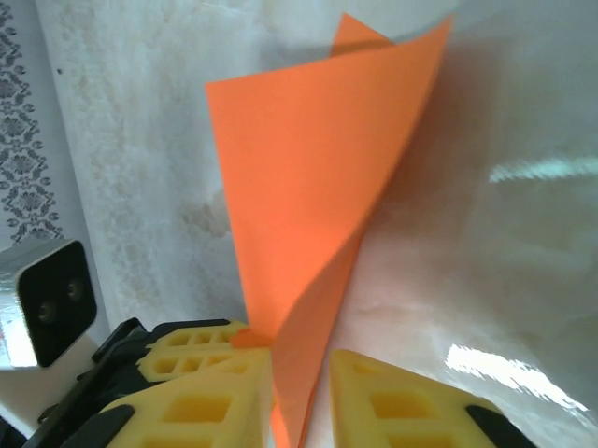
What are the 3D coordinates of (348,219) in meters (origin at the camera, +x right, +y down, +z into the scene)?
(0.016, -0.003, 0.123)

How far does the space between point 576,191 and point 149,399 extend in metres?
0.093

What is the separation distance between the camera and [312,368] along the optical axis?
0.145 meters

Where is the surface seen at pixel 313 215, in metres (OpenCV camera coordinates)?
(0.005, -0.005, 0.131)

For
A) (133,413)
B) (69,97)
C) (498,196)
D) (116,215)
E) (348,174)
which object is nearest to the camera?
(133,413)

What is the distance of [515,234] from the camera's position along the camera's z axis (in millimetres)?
86

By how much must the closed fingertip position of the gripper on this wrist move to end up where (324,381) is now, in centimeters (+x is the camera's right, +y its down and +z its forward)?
(1.0, 3.1, 6.4)

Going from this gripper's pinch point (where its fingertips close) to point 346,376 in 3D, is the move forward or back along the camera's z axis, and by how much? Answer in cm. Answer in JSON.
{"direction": "back", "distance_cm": 1.9}

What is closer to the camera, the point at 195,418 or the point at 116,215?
the point at 195,418

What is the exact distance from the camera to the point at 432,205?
0.331 feet

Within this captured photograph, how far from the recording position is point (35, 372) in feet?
0.484

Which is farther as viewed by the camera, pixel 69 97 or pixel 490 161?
pixel 69 97

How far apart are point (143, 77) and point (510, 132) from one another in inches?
9.87

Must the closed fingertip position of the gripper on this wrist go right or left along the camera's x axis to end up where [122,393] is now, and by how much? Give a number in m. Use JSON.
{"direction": "left", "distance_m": 0.071}

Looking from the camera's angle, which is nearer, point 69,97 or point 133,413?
point 133,413

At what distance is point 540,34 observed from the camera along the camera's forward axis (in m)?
0.074

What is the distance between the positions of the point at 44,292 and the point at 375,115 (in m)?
0.131

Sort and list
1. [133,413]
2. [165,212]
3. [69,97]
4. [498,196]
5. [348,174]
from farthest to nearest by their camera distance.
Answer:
[69,97] → [165,212] → [348,174] → [498,196] → [133,413]

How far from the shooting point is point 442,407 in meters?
0.062

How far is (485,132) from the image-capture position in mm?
86

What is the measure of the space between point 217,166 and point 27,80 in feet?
1.925

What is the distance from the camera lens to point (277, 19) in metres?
0.135

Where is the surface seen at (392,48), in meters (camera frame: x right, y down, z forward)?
(0.025, -0.048, 0.098)

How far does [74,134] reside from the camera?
0.526 m

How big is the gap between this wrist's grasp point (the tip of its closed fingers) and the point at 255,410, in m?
0.030

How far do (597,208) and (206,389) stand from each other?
0.085 metres
